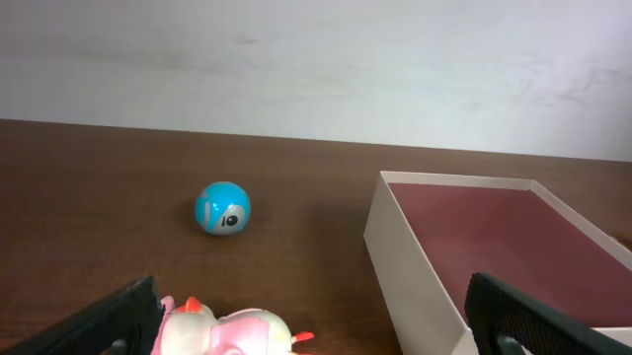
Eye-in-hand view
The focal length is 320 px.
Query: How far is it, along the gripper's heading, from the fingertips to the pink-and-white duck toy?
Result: 0.074 m.
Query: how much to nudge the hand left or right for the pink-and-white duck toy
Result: Left by 0.043 m.
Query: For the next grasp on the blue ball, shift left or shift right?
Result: Left.
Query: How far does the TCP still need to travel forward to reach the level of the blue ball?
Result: 0.216 m.
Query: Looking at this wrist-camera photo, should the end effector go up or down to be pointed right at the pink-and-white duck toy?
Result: Down.
